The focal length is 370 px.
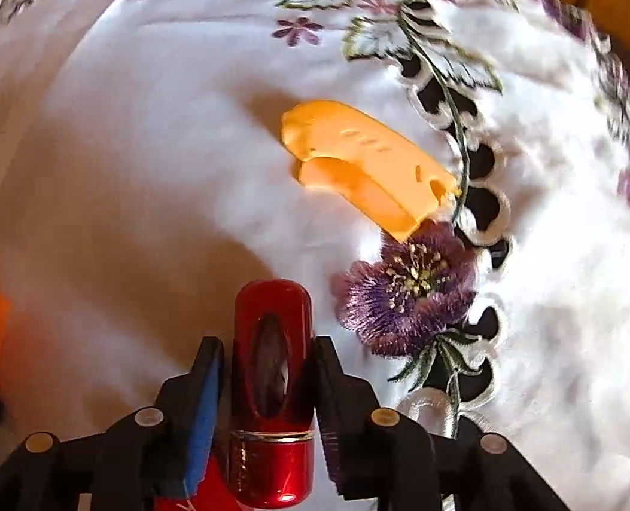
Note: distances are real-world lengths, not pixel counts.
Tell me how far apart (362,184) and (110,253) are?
0.103 metres

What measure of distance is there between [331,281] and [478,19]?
217 mm

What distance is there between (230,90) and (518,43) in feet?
0.663

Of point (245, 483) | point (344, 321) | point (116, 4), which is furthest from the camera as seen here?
point (116, 4)

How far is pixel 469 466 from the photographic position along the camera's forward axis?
0.220ft

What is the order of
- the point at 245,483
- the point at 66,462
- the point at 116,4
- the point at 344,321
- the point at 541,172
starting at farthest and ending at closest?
the point at 116,4 → the point at 541,172 → the point at 344,321 → the point at 245,483 → the point at 66,462

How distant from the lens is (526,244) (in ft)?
0.478

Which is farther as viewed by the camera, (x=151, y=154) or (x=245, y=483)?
(x=151, y=154)

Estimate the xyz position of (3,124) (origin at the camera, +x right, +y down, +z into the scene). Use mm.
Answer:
(-176, -77, 144)

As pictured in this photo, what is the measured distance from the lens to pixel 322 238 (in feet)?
0.464

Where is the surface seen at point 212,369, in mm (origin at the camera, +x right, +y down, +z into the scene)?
(-28, 32, 96)

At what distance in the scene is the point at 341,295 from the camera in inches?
5.28

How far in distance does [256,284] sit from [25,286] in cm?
10.5

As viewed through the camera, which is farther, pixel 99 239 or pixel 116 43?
pixel 116 43

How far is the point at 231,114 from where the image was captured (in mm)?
158

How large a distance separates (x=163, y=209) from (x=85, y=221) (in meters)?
0.037

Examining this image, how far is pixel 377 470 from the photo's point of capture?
0.223 feet

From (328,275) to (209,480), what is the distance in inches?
3.25

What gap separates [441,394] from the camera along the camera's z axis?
12.4cm

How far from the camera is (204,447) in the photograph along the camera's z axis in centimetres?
7.5

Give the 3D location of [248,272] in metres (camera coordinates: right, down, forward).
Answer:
(-0.024, 0.006, 0.134)

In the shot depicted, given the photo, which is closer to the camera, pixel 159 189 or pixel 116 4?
pixel 159 189

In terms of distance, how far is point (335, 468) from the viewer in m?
0.072
